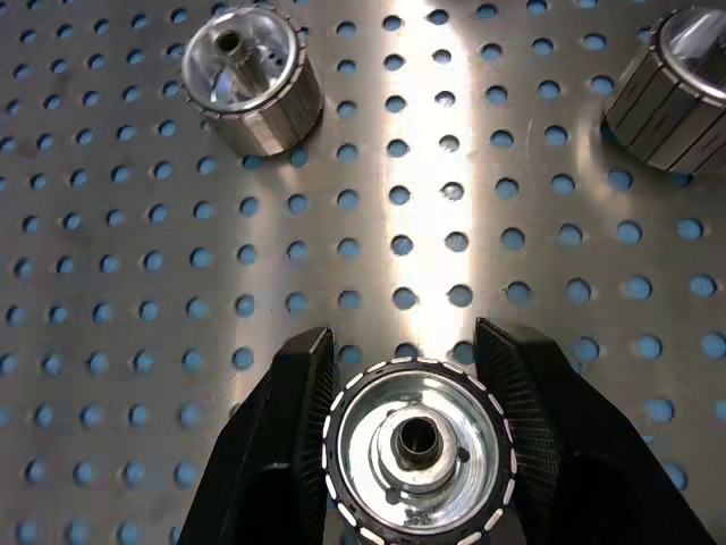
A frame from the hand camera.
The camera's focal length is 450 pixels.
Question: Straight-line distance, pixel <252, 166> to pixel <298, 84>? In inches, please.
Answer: 1.2

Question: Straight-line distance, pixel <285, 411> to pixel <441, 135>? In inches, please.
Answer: 3.8

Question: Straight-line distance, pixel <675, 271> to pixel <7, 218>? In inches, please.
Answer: 8.2

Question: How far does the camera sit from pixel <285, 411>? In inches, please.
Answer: 2.9

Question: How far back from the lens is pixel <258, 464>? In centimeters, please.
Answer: 6.4

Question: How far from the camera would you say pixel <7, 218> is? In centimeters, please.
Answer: 14.9

